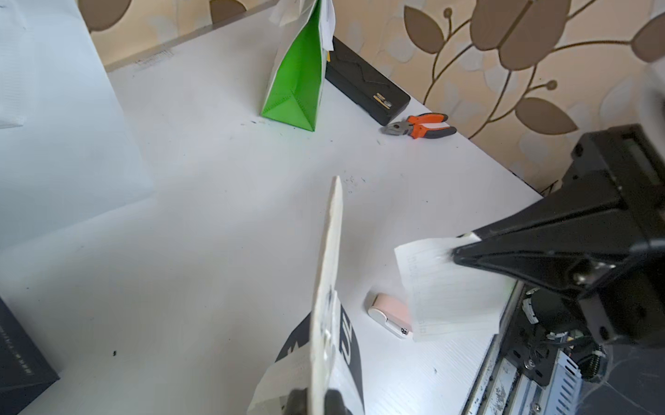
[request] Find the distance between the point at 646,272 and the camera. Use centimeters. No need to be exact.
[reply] It's about 17 centimeters away.
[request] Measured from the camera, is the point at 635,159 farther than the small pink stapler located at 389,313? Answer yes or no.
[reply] No
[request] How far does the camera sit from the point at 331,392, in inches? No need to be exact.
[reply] I'd estimate 3 inches.
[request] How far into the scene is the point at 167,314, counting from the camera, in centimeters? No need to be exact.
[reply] Maybe 34 centimeters.
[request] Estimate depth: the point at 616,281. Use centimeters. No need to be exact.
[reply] Maybe 19 centimeters.
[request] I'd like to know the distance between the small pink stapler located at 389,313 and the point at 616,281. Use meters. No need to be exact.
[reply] My estimate is 0.24 meters.
